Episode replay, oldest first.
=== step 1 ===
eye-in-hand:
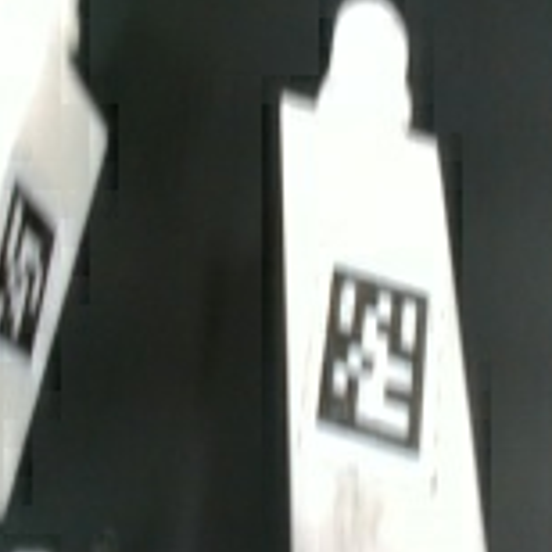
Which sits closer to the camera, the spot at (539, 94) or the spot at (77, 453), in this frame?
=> spot at (77, 453)
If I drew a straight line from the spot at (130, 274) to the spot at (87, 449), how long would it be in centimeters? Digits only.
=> 3.0
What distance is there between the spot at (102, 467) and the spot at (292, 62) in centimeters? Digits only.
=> 8.9
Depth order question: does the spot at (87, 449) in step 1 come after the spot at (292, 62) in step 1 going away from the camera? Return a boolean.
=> false
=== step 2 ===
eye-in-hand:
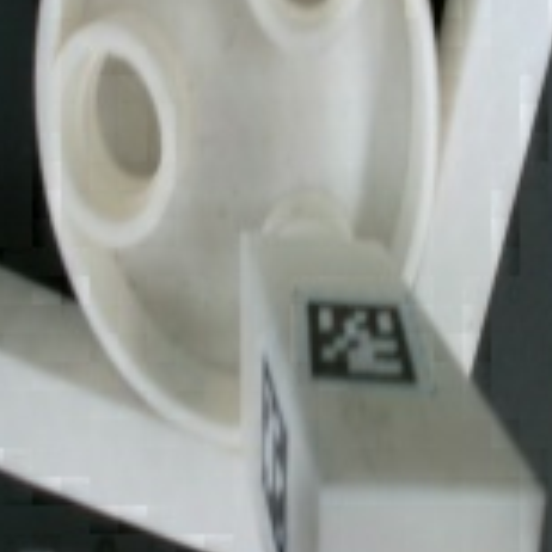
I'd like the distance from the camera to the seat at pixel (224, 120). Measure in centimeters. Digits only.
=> 16.6
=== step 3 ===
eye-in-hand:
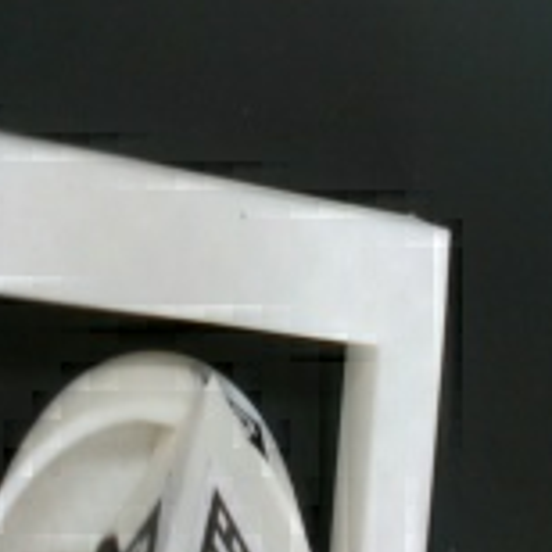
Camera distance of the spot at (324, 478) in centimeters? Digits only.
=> 19.0
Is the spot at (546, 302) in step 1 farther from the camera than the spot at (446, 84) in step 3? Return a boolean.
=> false
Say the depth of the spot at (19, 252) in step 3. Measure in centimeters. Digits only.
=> 14.0
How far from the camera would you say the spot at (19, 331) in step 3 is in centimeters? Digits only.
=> 17.0
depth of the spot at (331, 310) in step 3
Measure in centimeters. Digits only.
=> 15.5
